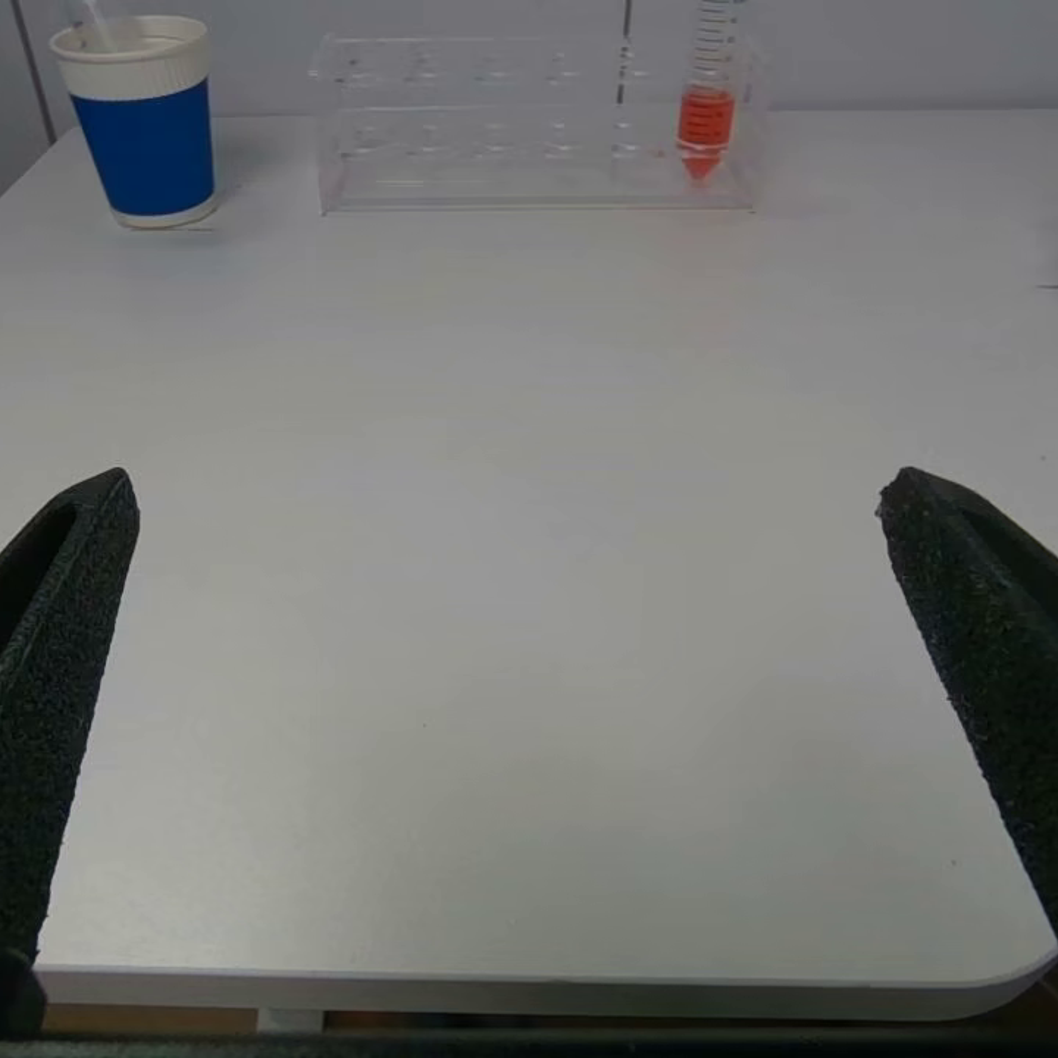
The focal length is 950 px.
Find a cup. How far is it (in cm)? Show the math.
Pixel: (135, 56)
Opposite edges: (81, 126), (210, 118)
Span in pixels = √((210 − 81)² + (126 − 118)²) = 129 px
Physical span ≈ 6.6 cm
Depth = focal length × physical span ÷ span in pixels = 950 × 6.6 ÷ 129 = 48.6 cm
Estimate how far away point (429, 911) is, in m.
0.22
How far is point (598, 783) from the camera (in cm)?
24.5
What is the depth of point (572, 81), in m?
0.59
